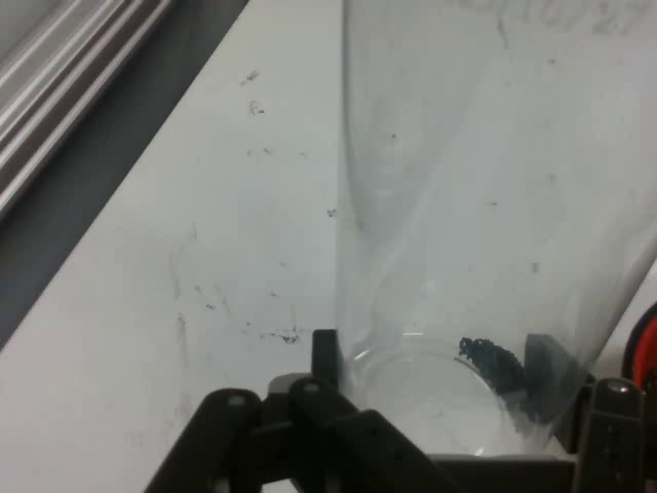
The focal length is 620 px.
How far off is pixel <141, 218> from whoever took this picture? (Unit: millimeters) about 418 millimeters
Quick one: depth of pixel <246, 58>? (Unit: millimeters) about 515 millimeters
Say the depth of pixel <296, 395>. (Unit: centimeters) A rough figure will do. about 13 centimeters
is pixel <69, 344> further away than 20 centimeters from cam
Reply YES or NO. YES
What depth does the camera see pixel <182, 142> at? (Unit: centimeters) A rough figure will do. about 46 centimeters
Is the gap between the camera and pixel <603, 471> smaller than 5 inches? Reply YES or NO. YES
